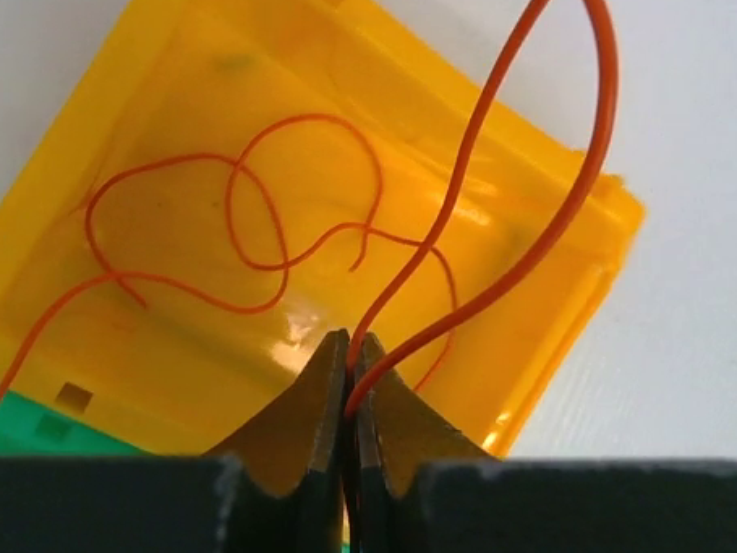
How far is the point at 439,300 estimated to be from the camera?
24.2 cm

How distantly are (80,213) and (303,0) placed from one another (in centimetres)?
10.6

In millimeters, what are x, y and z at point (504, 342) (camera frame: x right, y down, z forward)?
(48, 24, 226)

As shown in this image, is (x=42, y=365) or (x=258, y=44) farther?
(x=258, y=44)

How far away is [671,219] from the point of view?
269 mm

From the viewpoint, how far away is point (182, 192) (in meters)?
0.212

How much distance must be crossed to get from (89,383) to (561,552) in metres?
0.135

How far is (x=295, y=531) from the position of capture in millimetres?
45

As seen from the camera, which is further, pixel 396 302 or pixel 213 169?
pixel 396 302

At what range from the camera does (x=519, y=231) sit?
0.238 meters

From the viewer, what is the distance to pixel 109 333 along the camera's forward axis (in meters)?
0.212

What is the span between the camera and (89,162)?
0.138 meters

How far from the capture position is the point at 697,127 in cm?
26.4

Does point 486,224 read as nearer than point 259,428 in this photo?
No

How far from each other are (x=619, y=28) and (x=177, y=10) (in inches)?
7.16

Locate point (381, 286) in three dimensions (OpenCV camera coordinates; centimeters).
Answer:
(0.4, 0.4, 23.6)

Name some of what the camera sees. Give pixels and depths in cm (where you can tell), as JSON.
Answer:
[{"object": "orange wire", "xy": [580, 188]}, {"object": "yellow bin", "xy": [46, 197], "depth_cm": 13.4}]

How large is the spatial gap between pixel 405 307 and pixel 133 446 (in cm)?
11.6
